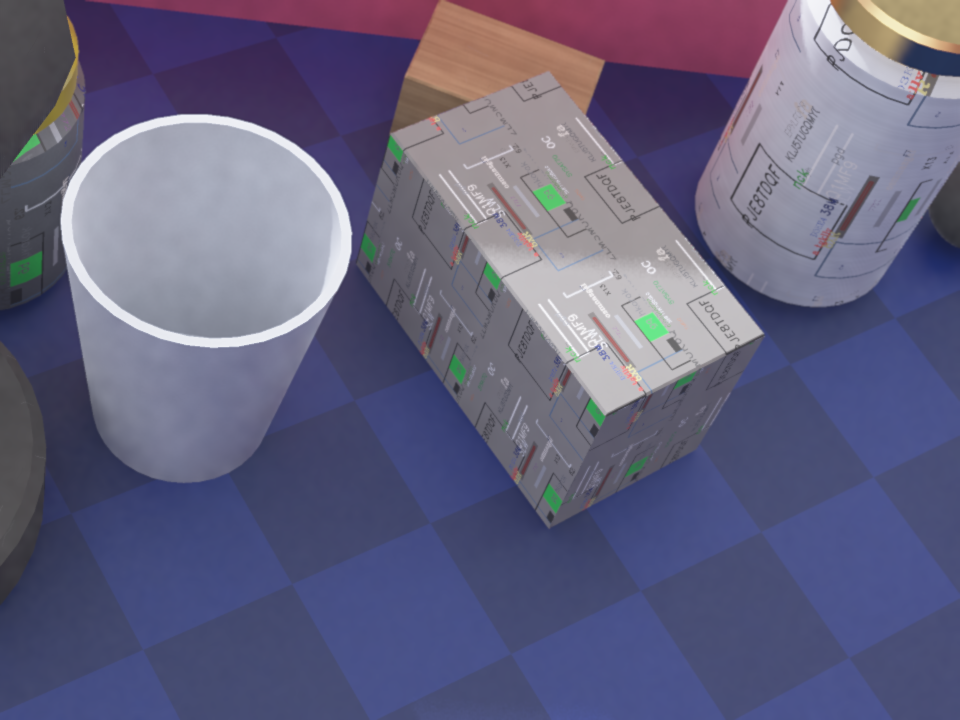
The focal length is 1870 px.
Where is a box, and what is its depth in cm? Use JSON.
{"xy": [551, 295], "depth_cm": 60.0}
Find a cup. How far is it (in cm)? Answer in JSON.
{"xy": [203, 270], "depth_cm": 62.5}
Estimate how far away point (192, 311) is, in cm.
64.0
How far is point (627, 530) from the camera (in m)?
0.65
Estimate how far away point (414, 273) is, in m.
0.65
